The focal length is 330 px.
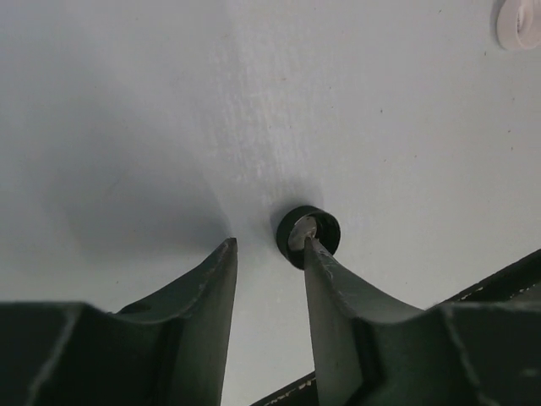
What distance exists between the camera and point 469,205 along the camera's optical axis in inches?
8.61

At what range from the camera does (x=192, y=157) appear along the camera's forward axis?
0.438ft

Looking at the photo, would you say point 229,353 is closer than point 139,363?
No

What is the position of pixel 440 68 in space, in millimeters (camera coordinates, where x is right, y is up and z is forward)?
(89, 73, 174)

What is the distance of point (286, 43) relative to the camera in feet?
0.446

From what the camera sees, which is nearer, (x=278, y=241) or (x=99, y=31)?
(x=99, y=31)

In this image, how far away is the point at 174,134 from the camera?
0.128 meters

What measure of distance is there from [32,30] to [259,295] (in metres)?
0.138

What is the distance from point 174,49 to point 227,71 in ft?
0.069

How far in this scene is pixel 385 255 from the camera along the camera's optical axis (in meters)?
0.199

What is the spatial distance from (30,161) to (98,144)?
22mm

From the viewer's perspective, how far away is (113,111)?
11.7 cm

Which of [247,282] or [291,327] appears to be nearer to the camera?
[247,282]

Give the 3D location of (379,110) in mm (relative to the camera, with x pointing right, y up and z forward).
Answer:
(54, 48, 166)

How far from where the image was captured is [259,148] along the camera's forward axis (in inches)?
5.70

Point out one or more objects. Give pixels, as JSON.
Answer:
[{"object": "black cap", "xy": [308, 234]}]

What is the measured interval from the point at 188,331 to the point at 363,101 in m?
0.134

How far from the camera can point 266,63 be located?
5.31 inches
